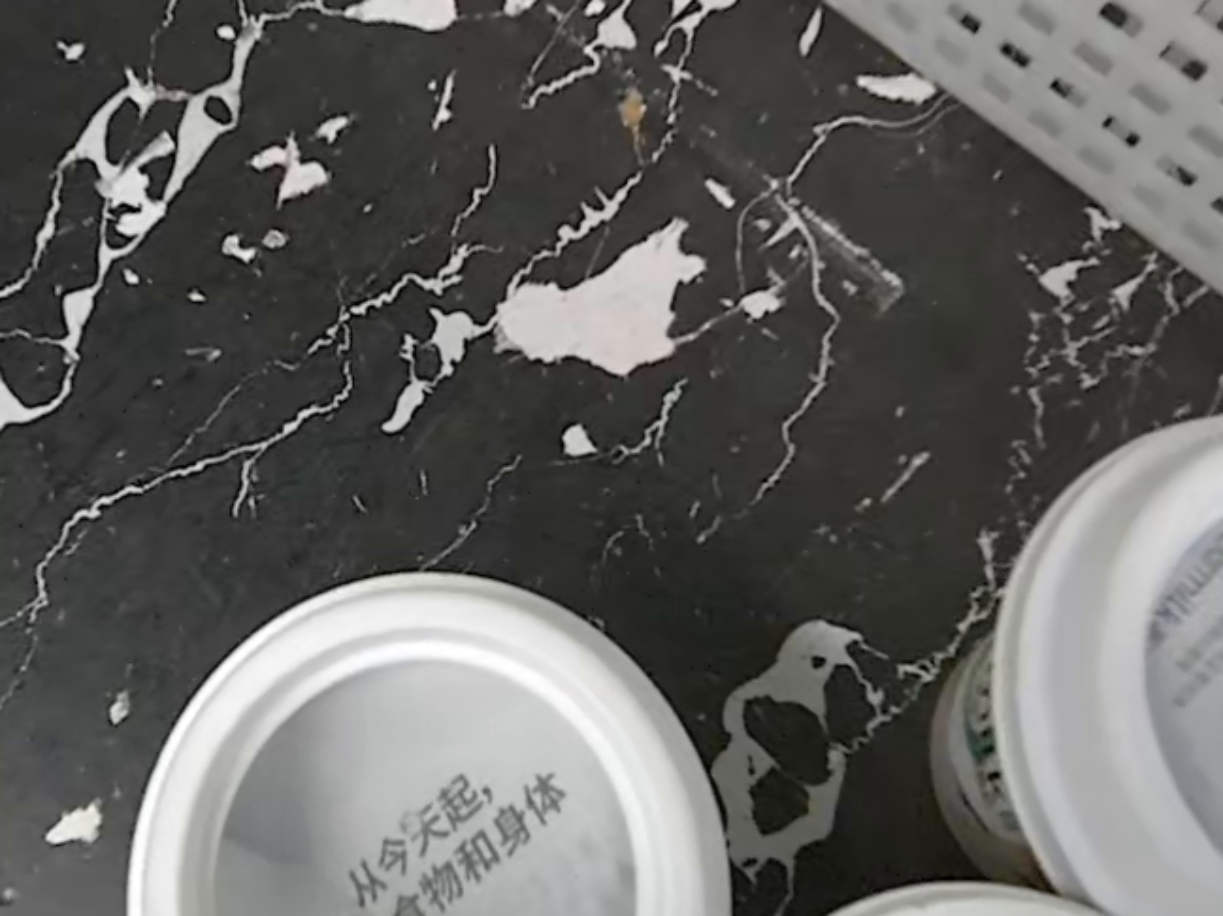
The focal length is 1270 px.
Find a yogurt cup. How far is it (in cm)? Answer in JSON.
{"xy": [424, 845], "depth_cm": 15.1}
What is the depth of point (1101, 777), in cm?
14.8
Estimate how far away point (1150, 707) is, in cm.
15.3
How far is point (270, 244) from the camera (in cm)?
24.9
